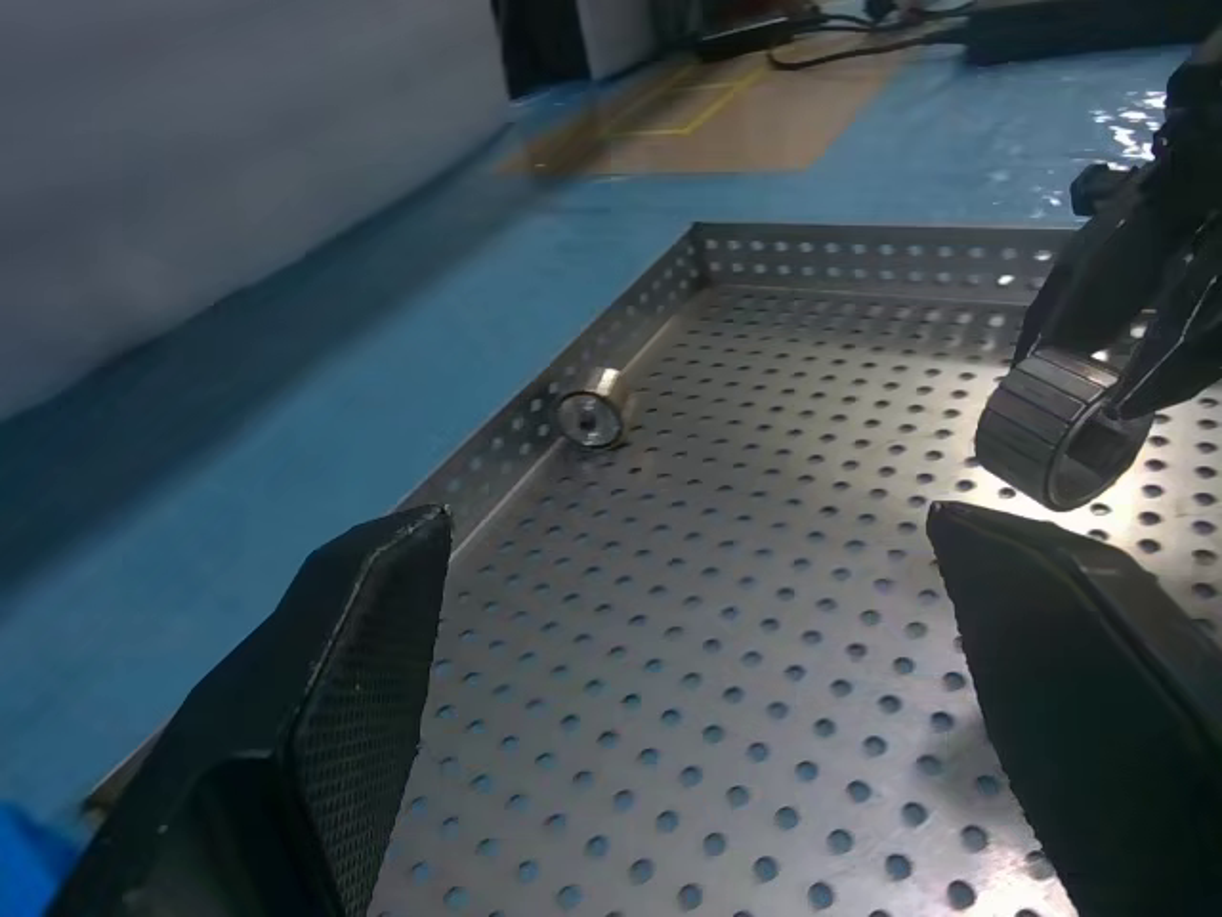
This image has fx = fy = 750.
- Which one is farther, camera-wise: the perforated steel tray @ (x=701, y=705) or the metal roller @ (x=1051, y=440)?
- I think the perforated steel tray.
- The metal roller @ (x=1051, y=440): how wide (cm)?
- Probably around 4.3 cm.
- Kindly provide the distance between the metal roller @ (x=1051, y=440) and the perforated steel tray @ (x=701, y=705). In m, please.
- Roughly 0.129 m in a straight line.
